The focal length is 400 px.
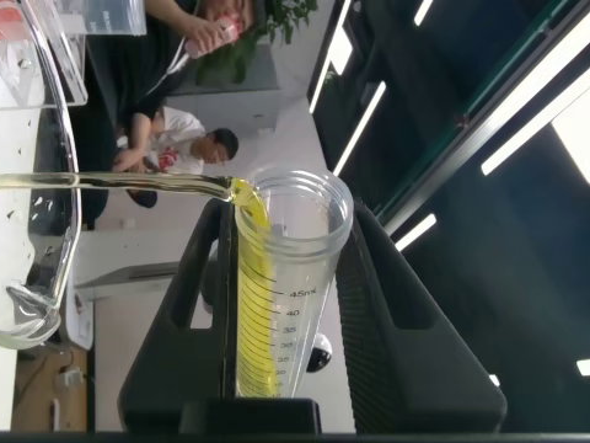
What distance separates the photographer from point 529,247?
11.432 feet

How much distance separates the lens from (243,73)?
297.9 centimetres

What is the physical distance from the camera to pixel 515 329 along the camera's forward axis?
3679 mm

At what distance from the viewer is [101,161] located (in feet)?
3.97

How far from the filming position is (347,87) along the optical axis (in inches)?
203.13

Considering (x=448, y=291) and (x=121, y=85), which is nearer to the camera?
(x=121, y=85)

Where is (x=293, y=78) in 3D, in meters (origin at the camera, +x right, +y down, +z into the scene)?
(-0.029, -1.439, 4.043)

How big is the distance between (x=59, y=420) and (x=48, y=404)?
172mm

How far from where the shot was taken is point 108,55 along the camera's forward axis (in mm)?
1124

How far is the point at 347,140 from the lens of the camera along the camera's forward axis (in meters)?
5.10

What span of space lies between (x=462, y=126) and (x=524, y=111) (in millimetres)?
412

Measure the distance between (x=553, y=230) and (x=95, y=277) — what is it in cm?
329.2

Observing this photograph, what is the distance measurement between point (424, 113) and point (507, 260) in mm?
1544

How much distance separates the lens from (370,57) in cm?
463.7

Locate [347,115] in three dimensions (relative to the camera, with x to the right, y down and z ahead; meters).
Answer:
(0.652, -1.359, 5.215)

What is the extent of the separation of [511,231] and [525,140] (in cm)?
87.0

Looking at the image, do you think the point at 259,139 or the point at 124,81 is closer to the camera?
the point at 124,81

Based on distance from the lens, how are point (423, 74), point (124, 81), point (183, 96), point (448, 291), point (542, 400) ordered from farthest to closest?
point (448, 291) → point (423, 74) → point (542, 400) → point (183, 96) → point (124, 81)

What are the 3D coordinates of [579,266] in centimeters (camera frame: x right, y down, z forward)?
(208.3, 33.2, 314.5)

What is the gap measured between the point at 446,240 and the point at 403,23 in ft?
7.28

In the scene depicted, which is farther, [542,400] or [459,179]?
[459,179]

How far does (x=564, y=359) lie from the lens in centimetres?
334.3

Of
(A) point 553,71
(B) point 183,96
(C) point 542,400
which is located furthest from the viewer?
(C) point 542,400
